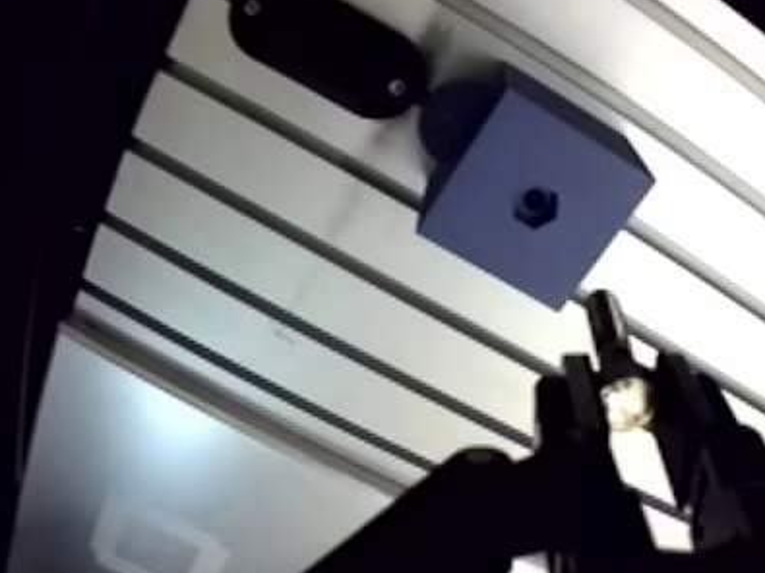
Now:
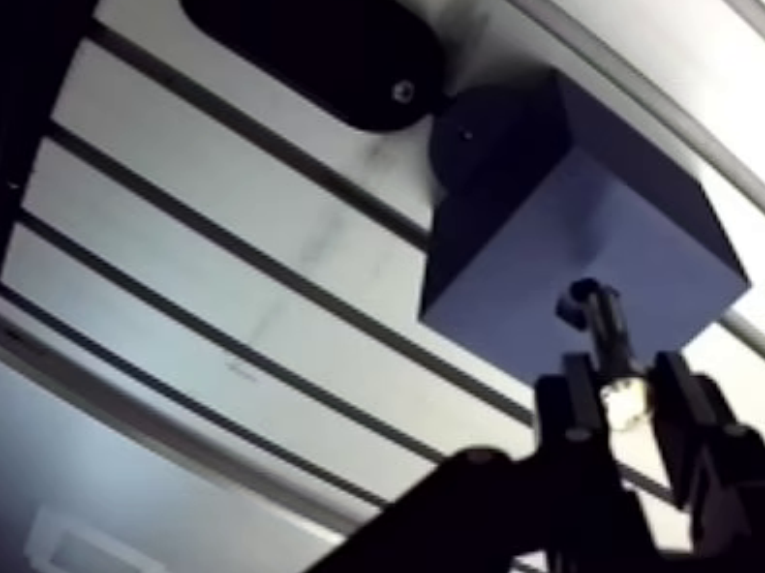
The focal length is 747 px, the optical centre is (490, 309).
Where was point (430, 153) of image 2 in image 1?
[420, 132]
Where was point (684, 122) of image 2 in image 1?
[608, 93]
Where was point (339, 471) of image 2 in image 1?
[370, 426]
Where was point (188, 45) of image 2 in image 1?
[237, 68]
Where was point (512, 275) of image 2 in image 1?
[479, 190]
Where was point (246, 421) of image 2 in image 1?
[290, 384]
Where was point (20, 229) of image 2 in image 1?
[102, 229]
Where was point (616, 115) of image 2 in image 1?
[554, 90]
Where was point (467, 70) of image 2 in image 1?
[441, 69]
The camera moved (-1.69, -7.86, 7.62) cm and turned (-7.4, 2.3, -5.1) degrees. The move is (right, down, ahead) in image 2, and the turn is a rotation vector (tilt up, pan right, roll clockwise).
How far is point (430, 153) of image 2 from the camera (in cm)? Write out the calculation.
Match in image 1: (420, 132)
Lens distortion: small
Corrected for the turn = (420, 132) rotated by (7.4, -2.3, 5.1) degrees = (407, 18)
Parallax in y = 18 - 153 = -135 px
Pixels from centre = 18 - 309 = -291 px
Depth = (focal length × move down - pixels from centre × move ahead) / parallax = (747 × (-7.86) - (-291) × 7.62) / (-135) = (-5871.42 - (-2217.42)) / (-135) = -3654 / (-135) = 27.1 cm
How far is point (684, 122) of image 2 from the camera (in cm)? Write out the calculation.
Match in image 1: (608, 93)
Lens distortion: too large to triangulate
Depth ≈ 26.8 cm
